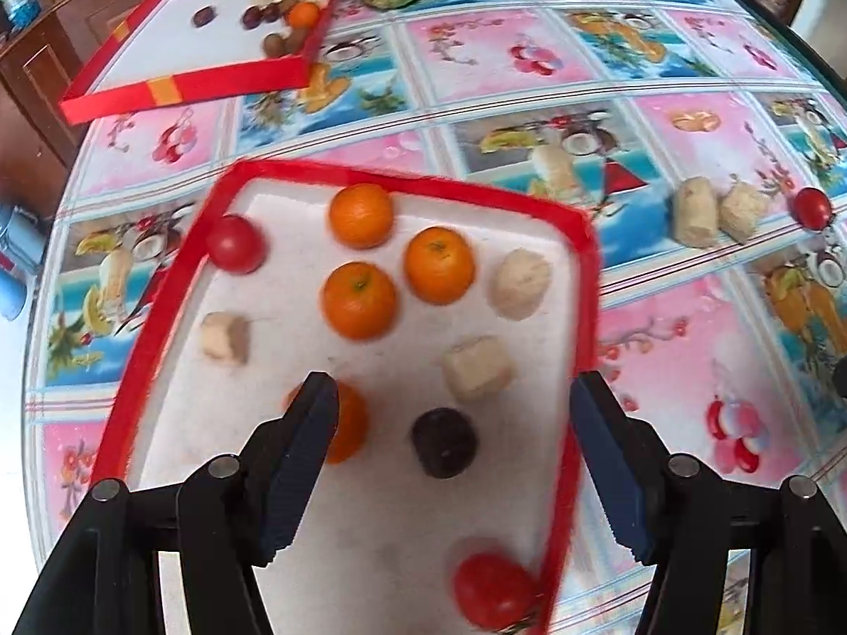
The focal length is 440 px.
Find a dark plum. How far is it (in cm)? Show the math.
Pixel: (445, 442)
Opposite edges: (416, 456), (474, 427)
Span in pixels = sqrt((474 - 416)**2 + (456 - 427)**2) = 65 px
True span ~ 2.5 cm
Distance = focal length * true span / span in pixels = 440 * 2.5 / 65 = 16.9 cm
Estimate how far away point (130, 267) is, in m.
0.223
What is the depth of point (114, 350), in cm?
19.5
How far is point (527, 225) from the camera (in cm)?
22.6
